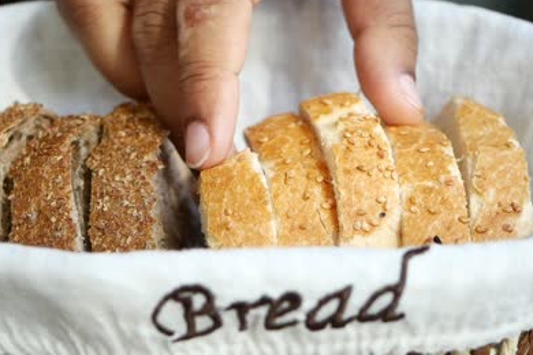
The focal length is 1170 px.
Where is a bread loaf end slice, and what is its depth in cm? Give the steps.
Location: (489, 171)
Edge pixels: (461, 97), (513, 238)
Span in pixels = sqrt((513 - 461)**2 + (238 - 97)**2) = 150 px
Real span ~ 4.9 cm
Distance from the camera = focal length * real span / span in pixels = 1170 * 4.9 / 150 = 38.2 cm
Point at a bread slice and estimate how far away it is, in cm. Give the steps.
Location: (357, 169)
Edge pixels: (334, 94), (383, 246)
Span in pixels = sqrt((383 - 334)**2 + (246 - 94)**2) = 160 px
Real span ~ 5.1 cm
Distance from the camera = focal length * real span / span in pixels = 1170 * 5.1 / 160 = 37.3 cm
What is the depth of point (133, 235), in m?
0.371
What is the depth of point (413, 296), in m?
0.316
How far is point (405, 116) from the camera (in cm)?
41.0
